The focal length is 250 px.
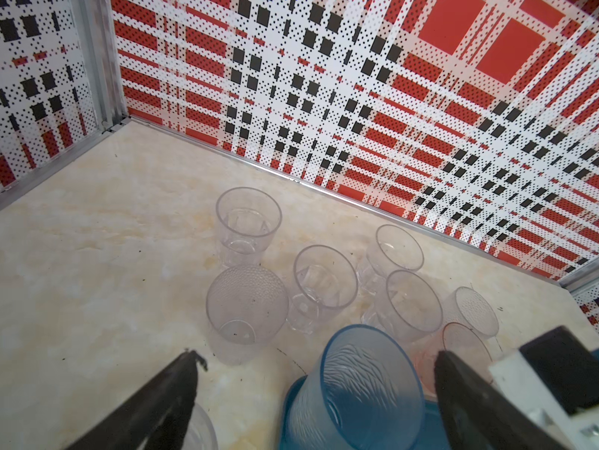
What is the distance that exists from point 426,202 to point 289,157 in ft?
1.168

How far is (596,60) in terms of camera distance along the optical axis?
14.77 inches

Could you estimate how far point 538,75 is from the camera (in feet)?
1.327

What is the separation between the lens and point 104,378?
25.7cm

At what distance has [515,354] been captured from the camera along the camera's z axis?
5.09 inches

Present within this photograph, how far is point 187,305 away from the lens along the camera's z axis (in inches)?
12.70

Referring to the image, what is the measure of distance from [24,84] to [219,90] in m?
0.267

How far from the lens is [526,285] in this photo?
588 millimetres

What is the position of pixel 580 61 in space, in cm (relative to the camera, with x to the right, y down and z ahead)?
(45.9, -25.0, 38.0)

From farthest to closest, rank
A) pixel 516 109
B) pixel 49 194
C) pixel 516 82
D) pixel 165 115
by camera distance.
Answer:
1. pixel 165 115
2. pixel 516 109
3. pixel 516 82
4. pixel 49 194

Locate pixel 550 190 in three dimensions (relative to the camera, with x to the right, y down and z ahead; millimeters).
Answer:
(574, -73, 538)

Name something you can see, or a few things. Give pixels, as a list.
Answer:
- grey-blue glass (360, 390)

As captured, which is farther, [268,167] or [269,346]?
[268,167]

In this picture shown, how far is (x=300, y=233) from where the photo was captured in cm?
46.4

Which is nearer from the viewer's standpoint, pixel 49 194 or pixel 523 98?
pixel 49 194

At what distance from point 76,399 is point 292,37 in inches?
20.25

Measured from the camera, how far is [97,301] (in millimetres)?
297

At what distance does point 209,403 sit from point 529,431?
28.6cm
